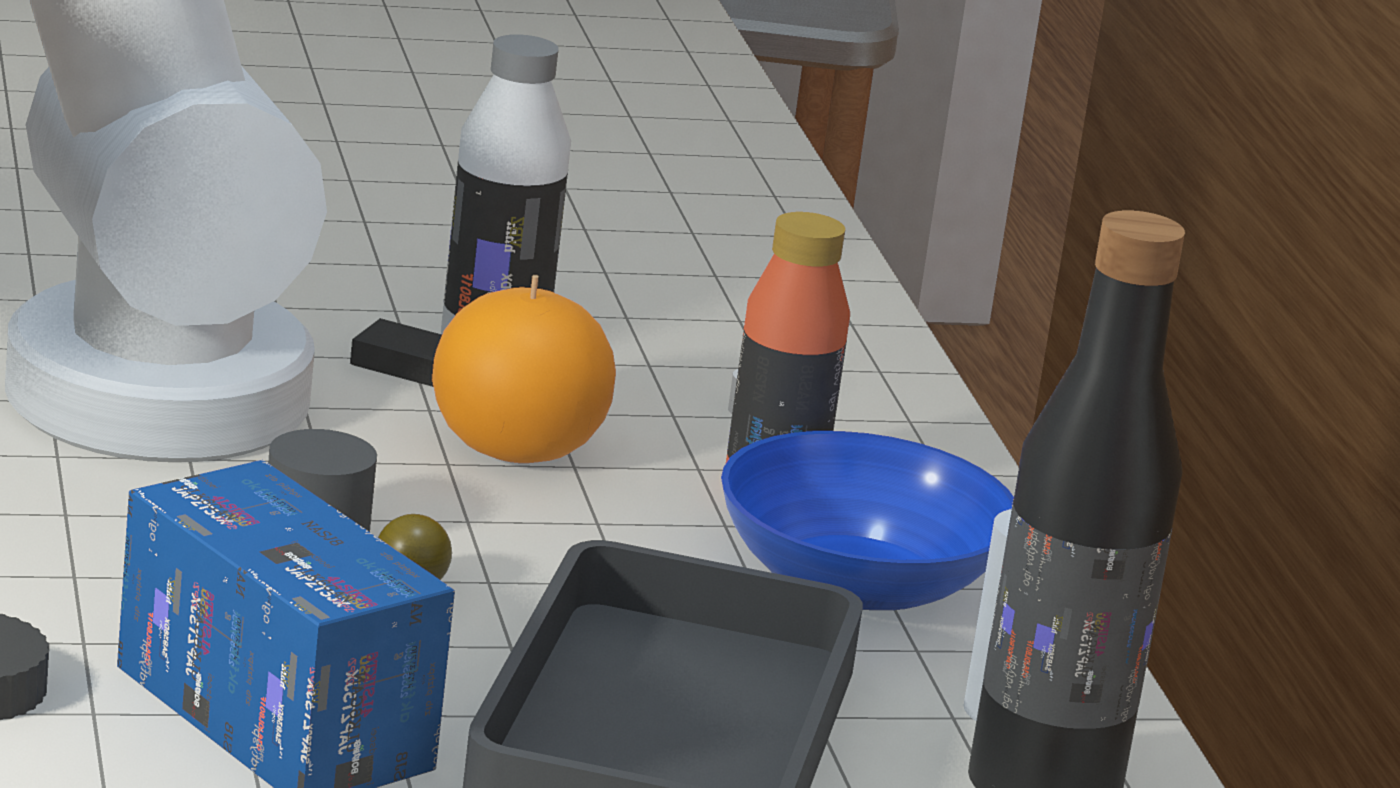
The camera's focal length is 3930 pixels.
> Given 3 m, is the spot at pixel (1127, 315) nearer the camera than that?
Yes.
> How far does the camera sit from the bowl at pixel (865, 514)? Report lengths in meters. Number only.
1.69
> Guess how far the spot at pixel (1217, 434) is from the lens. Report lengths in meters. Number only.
2.29
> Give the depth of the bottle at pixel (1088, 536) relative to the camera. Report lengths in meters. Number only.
1.44
